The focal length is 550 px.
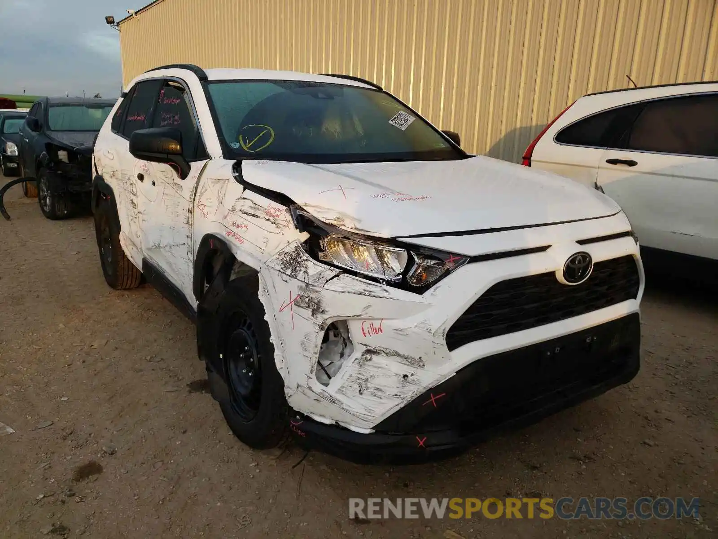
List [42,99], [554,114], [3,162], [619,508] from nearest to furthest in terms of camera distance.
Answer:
[619,508]
[554,114]
[42,99]
[3,162]

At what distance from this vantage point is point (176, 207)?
310cm

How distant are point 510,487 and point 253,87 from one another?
2.55m

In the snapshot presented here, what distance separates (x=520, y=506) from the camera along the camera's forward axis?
2.28 meters

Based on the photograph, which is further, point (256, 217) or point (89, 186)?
point (89, 186)

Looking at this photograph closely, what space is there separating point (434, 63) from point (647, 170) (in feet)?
15.5

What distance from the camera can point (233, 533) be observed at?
83.7 inches

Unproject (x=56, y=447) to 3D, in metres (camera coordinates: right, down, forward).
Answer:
(-1.45, 0.85, 2.66)

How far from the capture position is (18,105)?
34.7 metres

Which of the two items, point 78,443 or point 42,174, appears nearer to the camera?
point 78,443

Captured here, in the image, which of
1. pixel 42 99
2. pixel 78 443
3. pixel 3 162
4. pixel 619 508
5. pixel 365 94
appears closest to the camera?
pixel 619 508

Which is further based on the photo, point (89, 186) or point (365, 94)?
point (89, 186)

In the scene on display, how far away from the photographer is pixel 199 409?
9.84 feet

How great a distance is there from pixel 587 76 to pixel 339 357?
20.2ft

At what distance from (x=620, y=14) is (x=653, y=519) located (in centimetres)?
606

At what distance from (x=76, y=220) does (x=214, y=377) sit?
6.49m

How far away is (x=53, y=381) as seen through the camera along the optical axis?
3307mm

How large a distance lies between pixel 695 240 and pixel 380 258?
11.3 ft

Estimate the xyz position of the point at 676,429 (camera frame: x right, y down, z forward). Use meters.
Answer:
(1.61, 0.81, 2.82)

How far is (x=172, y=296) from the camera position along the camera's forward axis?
3365mm

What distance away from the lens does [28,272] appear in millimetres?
5480

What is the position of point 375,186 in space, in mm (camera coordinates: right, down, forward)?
(68, -342, 2291)

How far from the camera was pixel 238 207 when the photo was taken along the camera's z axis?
244cm
